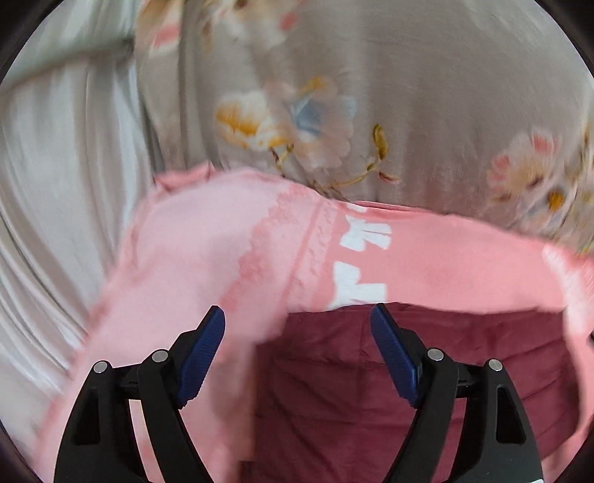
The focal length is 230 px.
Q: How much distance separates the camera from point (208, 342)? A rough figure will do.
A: 3 inches
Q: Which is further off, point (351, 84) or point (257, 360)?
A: Point (351, 84)
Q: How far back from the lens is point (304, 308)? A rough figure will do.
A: 12 inches
